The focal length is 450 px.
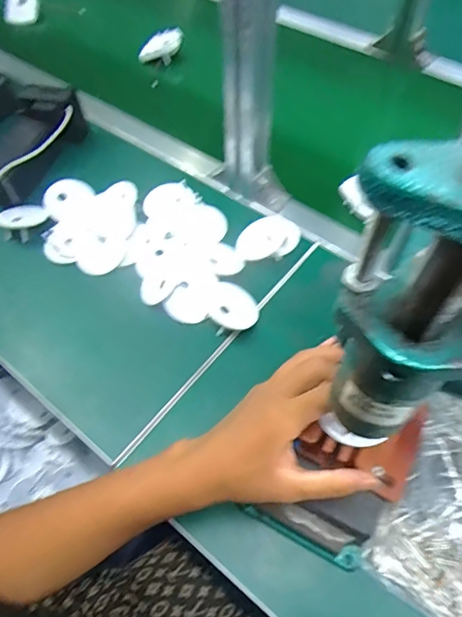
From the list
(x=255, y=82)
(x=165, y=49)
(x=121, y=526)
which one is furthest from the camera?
(x=165, y=49)

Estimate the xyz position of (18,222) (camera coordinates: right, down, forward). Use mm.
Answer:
(-257, -103, 549)

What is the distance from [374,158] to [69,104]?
56.8 cm

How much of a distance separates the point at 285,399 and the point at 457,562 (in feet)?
0.66

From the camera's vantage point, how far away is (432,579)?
371mm

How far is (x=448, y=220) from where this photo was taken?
0.13m

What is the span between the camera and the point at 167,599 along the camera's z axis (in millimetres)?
506

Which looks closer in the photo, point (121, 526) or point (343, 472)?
point (343, 472)

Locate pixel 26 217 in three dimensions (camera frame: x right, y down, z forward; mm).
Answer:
(-250, -111, 557)

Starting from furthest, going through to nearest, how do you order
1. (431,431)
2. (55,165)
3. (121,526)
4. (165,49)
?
(165,49), (55,165), (431,431), (121,526)

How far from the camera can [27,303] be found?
526 millimetres

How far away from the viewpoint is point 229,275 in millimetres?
521

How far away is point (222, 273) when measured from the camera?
0.52m

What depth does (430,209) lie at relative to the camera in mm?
127

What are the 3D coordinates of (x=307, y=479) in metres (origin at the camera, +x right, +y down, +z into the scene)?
(0.053, 0.119, 0.319)

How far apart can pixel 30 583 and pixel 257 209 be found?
464mm

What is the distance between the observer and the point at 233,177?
580mm

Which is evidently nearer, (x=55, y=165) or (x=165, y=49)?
(x=55, y=165)

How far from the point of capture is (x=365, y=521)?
353 millimetres

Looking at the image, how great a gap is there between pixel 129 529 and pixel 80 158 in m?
0.48

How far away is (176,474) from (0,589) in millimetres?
160

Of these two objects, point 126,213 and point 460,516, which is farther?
point 126,213

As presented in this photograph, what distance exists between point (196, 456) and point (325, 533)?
122 mm
